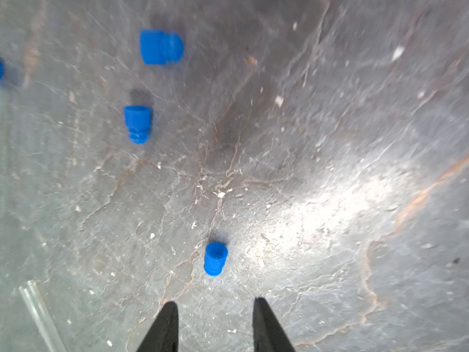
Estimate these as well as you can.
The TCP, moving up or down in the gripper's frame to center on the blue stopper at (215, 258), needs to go 2 centimetres down.
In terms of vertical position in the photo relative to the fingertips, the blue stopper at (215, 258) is further up.
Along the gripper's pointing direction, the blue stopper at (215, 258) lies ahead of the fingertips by 6 centimetres.
